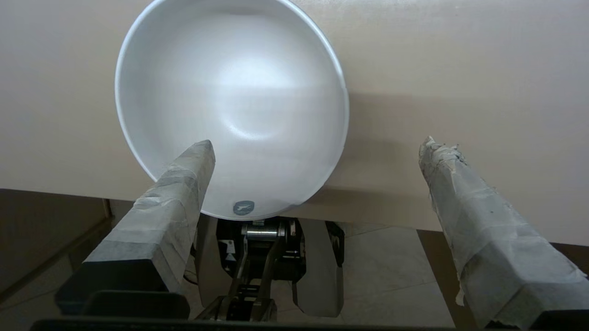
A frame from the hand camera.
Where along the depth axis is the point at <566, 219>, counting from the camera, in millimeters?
Maybe 199 millimeters.
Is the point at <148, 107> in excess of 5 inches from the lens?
Yes.
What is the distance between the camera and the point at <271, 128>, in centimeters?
Looks like 19 centimeters.
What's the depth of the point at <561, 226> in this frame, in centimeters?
Roughly 20 centimeters from the viewpoint.
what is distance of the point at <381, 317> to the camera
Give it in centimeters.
Maybe 148 centimeters.
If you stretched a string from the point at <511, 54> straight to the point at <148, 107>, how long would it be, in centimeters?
The distance is about 21 centimeters.
